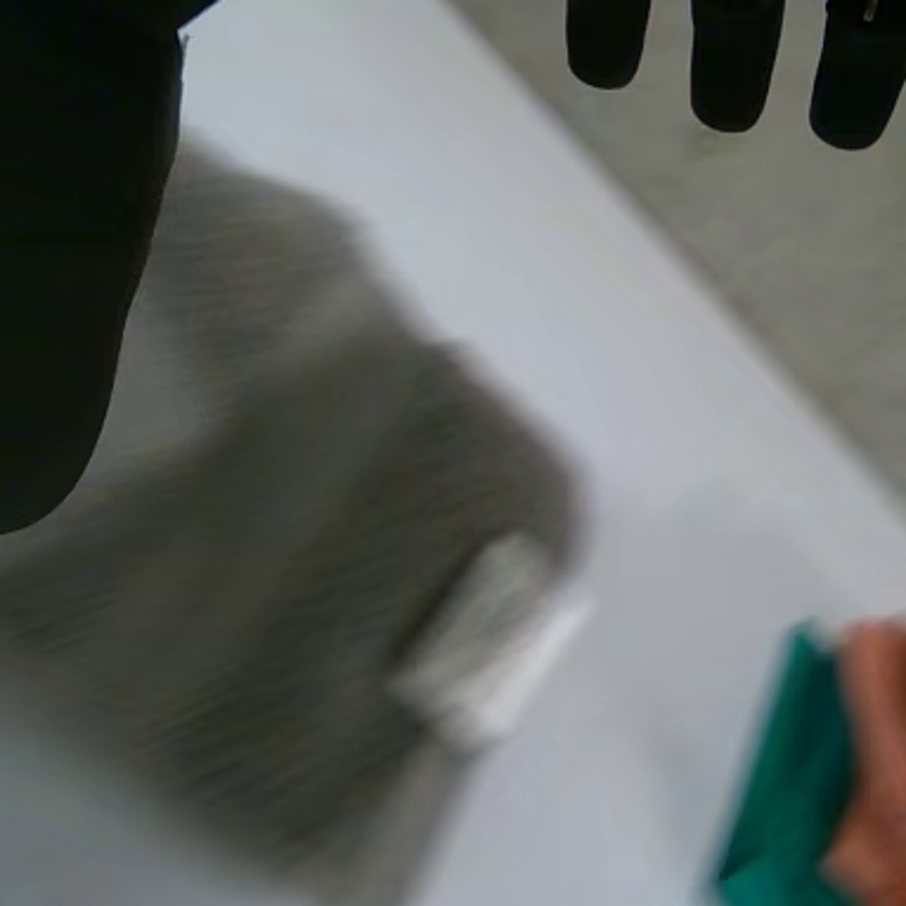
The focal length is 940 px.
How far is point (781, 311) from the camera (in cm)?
65.0
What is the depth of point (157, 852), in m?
0.20
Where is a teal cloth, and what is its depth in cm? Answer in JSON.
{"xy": [805, 843], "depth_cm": 28.5}
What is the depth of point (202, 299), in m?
0.30
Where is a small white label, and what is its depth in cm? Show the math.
Position in the image: (493, 642)
Edges: (441, 606), (542, 677)
Span in the image = √((542 - 441)² + (677 - 606)²) = 123 px
Actual span ≈ 4.1 cm
Distance from the camera = focal length · actual span / span in the image = 940 · 4.1 / 123 = 31.3 cm
